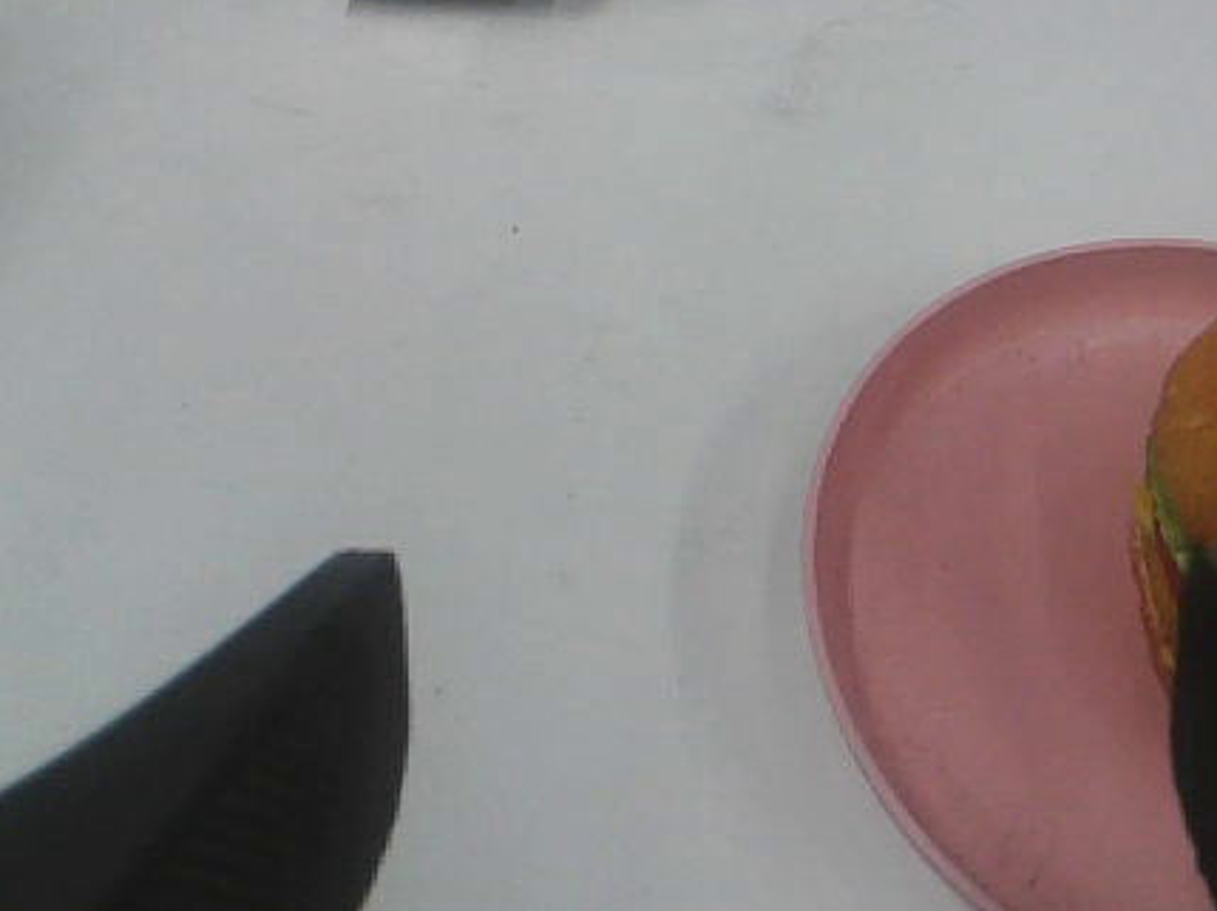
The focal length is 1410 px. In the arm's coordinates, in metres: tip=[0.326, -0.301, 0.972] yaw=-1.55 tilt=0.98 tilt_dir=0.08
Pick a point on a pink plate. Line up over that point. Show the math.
Pink plate: at (980, 594)
Going straight down, the gripper lands: below the image
Gap right in the image ≈ 0.035 m
Gap up in the image ≈ 0.103 m
Image right, in the arm's axes = (cos(yaw), sin(yaw)) = (cos(-1.55), sin(-1.55)) = (0.021, -1.000)
Image up, in the arm's axes = (-sin(yaw), cos(yaw)) = (1.000, 0.021)
Move = gap right × image right + gap up × image up = 0.035 × (0.021, -1.000) + 0.103 × (1.000, 0.021) = (0.104, -0.033) m
New position = tip + move = (0.326, -0.301) + (0.104, -0.033) = (0.430, -0.334) m
Distance to move = √(0.104² + (-0.033)²) = 0.109 m
Lined up before the move (within 0.02 m)? 0.109 ≥ 0.02, so no
